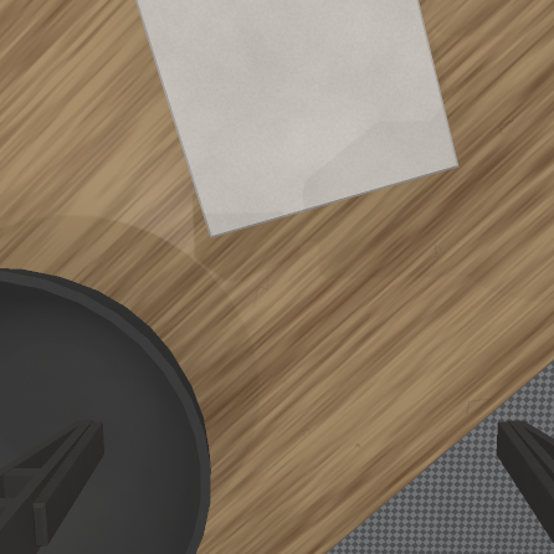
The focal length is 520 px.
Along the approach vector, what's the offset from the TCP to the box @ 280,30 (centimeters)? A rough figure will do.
Approximately 7 centimeters
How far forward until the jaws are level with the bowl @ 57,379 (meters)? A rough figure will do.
Approximately 0.08 meters
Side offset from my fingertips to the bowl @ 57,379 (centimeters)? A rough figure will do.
9 centimeters to the left
